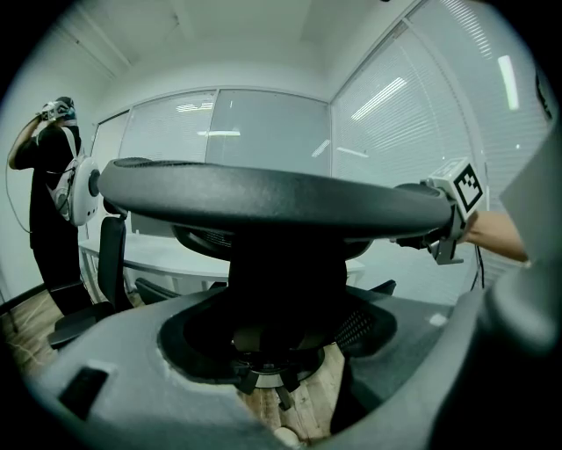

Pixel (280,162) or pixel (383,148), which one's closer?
The nearer one is pixel (383,148).

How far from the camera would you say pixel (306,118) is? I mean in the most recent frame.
Roughly 119.7 centimeters.

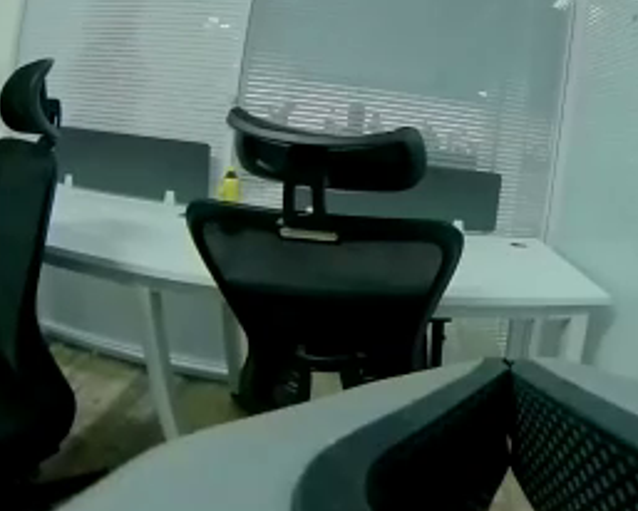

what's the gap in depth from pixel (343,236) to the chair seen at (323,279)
11.0 centimeters behind.

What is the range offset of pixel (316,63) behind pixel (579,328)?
Depth difference is 51.9 centimeters.

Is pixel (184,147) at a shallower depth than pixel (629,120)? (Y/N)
N

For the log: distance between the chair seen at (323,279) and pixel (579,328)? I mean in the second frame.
About 67.6 centimeters.

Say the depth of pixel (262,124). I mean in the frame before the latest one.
Approximately 113.9 centimeters.

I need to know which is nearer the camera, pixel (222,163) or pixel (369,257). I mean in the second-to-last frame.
Pixel (369,257) is nearer the lens.

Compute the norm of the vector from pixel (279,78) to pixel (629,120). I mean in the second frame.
Looks like 123.8 centimeters.

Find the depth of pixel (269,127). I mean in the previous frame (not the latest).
115.3 centimeters, roughly.

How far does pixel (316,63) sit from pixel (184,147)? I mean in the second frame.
About 60.4 centimeters.

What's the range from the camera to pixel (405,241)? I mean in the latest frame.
About 66.4 centimeters.

